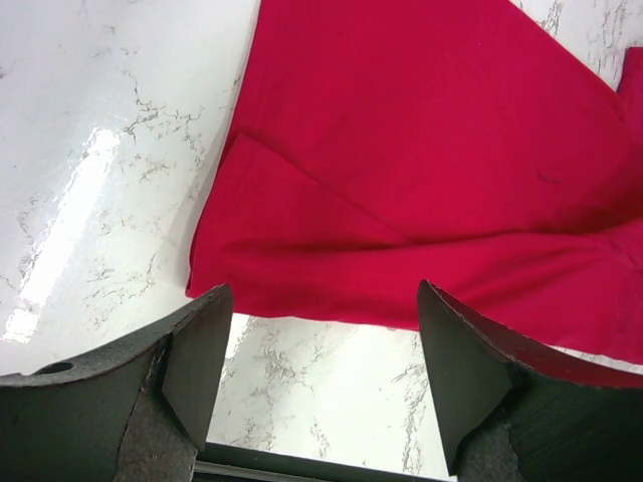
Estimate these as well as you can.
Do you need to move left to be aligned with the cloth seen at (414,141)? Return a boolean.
false
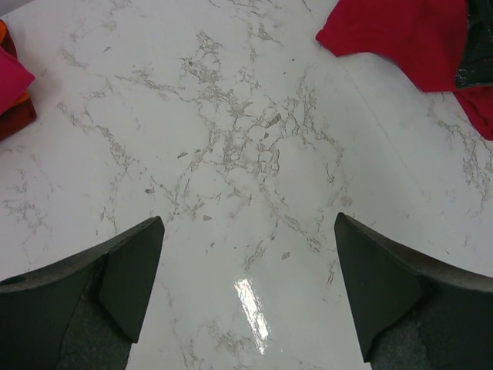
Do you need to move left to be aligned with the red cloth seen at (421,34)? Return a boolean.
false
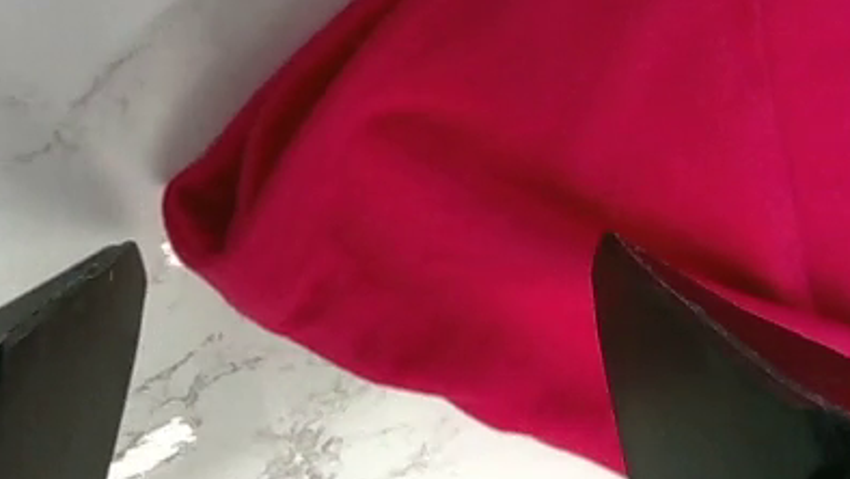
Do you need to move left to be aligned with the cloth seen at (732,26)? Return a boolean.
false
